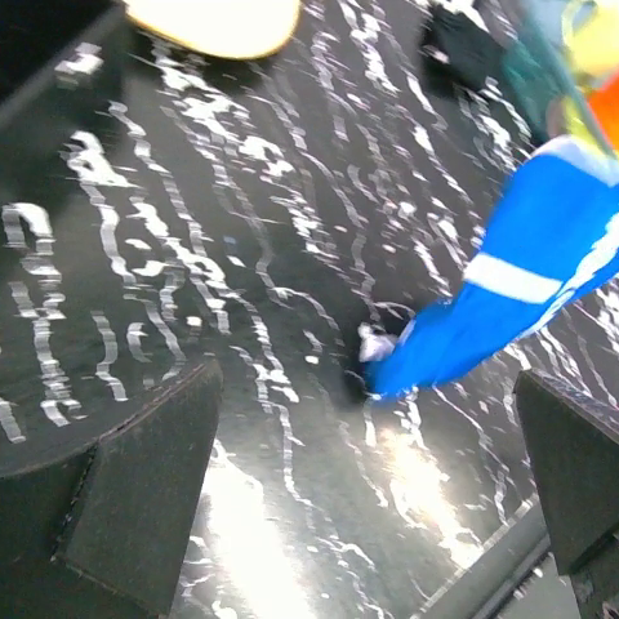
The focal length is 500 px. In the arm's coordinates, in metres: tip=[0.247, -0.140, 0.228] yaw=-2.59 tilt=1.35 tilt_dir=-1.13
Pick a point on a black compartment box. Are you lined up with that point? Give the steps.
Black compartment box: at (49, 97)
Spot straight below the gripper: (219, 475)
Gap right in the image ≈ -0.145 m
Gap up in the image ≈ 0.199 m
Image right, in the arm's axes = (cos(yaw), sin(yaw)) = (cos(-2.59), sin(-2.59)) = (-0.852, -0.524)
Image up, in the arm's axes = (-sin(yaw), cos(yaw)) = (0.524, -0.852)
Move = gap right × image right + gap up × image up = -0.145 × (-0.852, -0.524) + 0.199 × (0.524, -0.852) = (0.228, -0.094) m
Target = tip + move = (0.247, -0.140) + (0.228, -0.094) = (0.475, -0.234) m
Length of the move = √(0.228² + (-0.094)²) = 0.247 m
Lined up (within 0.02 m)? 0.247 ≥ 0.02, so no
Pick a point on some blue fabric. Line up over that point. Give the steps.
Blue fabric: at (557, 206)
Spot straight below the gripper: (219, 475)
Gap right in the image ≈ 0.155 m
Gap up in the image ≈ 0.157 m
Image right, in the arm's axes = (cos(yaw), sin(yaw)) = (cos(-2.59), sin(-2.59)) = (-0.852, -0.524)
Image up, in the arm's axes = (-sin(yaw), cos(yaw)) = (0.524, -0.852)
Move = gap right × image right + gap up × image up = 0.155 × (-0.852, -0.524) + 0.157 × (0.524, -0.852) = (-0.050, -0.215) m
Target = tip + move = (0.247, -0.140) + (-0.050, -0.215) = (0.197, -0.355) m
Length of the move = √((-0.050)² + (-0.215)²) = 0.221 m
Lined up before the move (within 0.02 m)? 0.221 ≥ 0.02, so no
